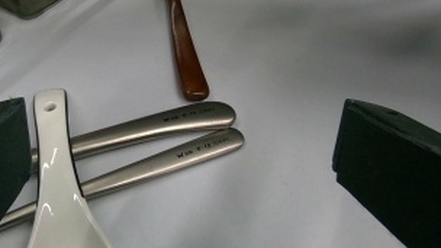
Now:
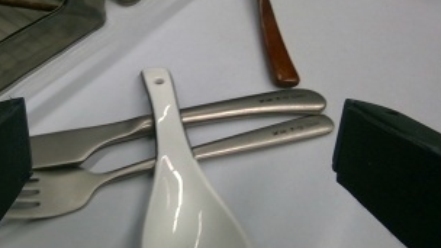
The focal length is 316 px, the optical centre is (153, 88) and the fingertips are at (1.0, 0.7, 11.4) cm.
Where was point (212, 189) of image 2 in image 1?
[101, 231]
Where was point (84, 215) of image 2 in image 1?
out of view
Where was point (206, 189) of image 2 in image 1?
[94, 232]
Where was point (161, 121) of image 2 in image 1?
[46, 156]
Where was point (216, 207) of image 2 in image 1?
out of view
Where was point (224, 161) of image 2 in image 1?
[122, 194]
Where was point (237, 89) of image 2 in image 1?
[142, 107]
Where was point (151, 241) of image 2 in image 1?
out of view
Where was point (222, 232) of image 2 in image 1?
out of view
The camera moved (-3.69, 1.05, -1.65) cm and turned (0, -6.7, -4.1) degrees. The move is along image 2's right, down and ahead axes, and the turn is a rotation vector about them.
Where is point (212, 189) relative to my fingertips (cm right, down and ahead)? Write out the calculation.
Match in image 1: (101, 231)
Lens distortion: small
Corrected for the turn = (101, 231) rotated by (0, 6.7, 4.1) degrees = (128, 226)
Disparity in x = 128 − 212 = -84 px
Pixels from centre = 128 − 153 = -25 px
Depth = (focal length × move right − pixels from centre × move ahead) ÷ disparity = (316 × (-3.69) − (-25) × (-1.65)) ÷ (-84) = (-1166.04 − 41.25) ÷ (-84) = -1207.29 ÷ (-84) = 14.4 cm
Right of the camera = (x − centre x) × depth ÷ focal length = (212 − 153) × 14.4 ÷ 316 = 2.7 cm
Down from the camera = (y − centre y) × depth ÷ focal length = (189 − 88) × 14.4 ÷ 316 = 4.6 cm
Offset = (right, down, depth) − fingertips = (2.7, 4.6, 14.4) − (1.0, 0.7, 11.4) = (1.7, 3.9, 3.0) cm
Would the fingertips close on that exact spot? no
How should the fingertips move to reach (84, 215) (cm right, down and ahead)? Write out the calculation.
Match in image 1: out of view, so can't triangulate
Estimated depth ≈ 14.3 cm
Right of the camera = (x − centre x) × depth ÷ focal length = (84 − 153) × 14.3 ÷ 316 = -3.1 cm
Down from the camera = (y − centre y) × depth ÷ focal length = (215 − 88) × 14.3 ÷ 316 = 5.7 cm
Offset = (right, down, depth) − fingertips = (-3.1, 5.7, 14.3) − (1.0, 0.7, 11.4) = (-4.1, 5.0, 2.9) cm
Would the fingertips close on that exact spot? no
